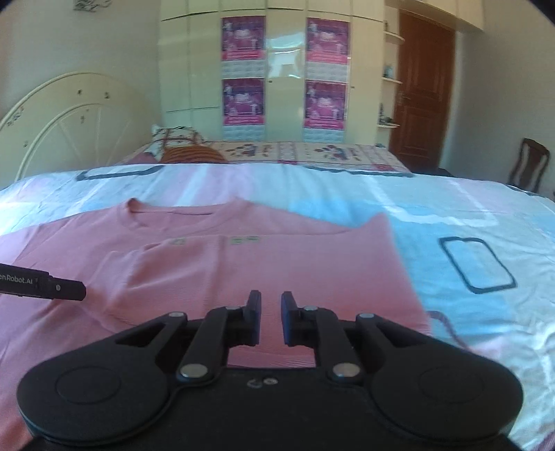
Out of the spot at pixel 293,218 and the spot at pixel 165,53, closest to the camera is the spot at pixel 293,218.
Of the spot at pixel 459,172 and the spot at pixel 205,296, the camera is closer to the spot at pixel 205,296.
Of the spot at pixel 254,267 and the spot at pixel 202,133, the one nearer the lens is the spot at pixel 254,267.
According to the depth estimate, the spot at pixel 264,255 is 283 mm from the camera.
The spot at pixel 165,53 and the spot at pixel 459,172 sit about 3506 mm from each other.
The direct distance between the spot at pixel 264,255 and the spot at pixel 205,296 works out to 81 mm.
